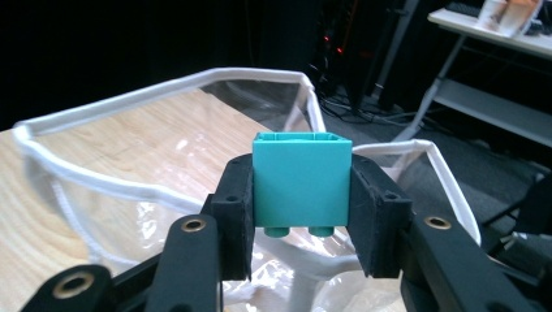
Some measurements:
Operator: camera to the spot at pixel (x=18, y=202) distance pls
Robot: 36 centimeters
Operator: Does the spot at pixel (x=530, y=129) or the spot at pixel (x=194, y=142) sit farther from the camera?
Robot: The spot at pixel (x=530, y=129)
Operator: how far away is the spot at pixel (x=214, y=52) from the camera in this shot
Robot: 156 centimeters
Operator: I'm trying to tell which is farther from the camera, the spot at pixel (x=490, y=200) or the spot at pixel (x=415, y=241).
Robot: The spot at pixel (x=490, y=200)
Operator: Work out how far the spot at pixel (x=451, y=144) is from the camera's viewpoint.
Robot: 183 centimeters
